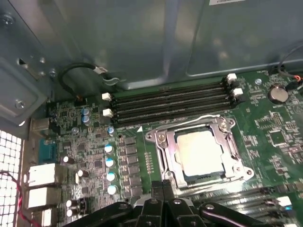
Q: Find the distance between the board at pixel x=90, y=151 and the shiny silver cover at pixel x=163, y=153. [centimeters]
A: 7.9 centimeters
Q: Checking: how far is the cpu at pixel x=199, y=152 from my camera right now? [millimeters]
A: 192 millimeters
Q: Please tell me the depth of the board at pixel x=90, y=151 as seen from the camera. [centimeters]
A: 20.3 centimeters
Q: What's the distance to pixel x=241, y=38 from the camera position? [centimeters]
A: 18.3 centimeters
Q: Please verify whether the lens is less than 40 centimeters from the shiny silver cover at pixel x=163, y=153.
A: yes
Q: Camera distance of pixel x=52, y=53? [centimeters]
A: 16.1 centimeters
